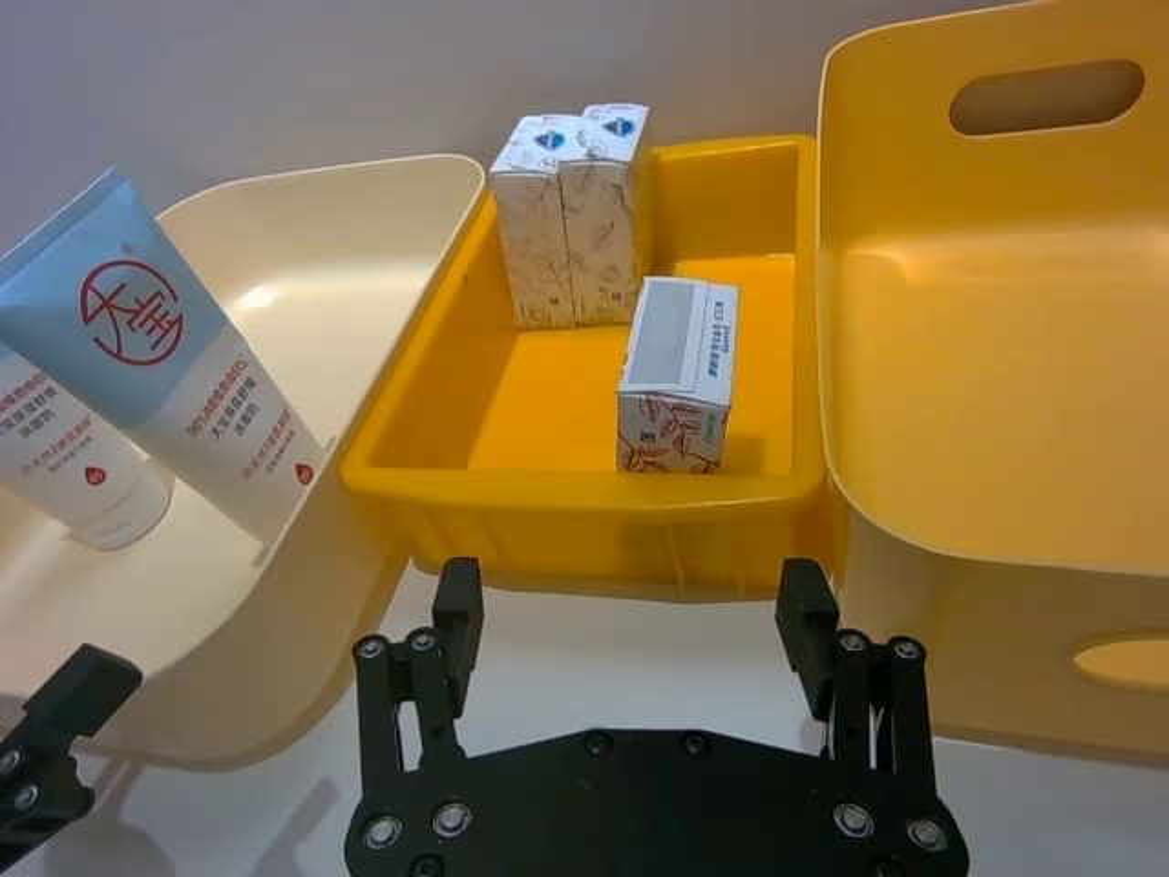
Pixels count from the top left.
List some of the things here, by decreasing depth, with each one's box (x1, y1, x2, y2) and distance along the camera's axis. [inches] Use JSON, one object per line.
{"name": "yellow plastic basket", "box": [820, 0, 1169, 756], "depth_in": 14.6}
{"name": "yellow plastic basket", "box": [343, 137, 827, 599], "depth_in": 14.5}
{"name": "small white box", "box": [561, 104, 652, 323], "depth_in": 13.7}
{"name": "small white box", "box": [490, 115, 579, 327], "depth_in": 13.7}
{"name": "blue and white tube", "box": [0, 345, 170, 550], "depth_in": 13.3}
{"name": "blue and white tube", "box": [0, 170, 323, 544], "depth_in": 9.6}
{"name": "small white box", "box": [617, 278, 738, 473], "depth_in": 8.6}

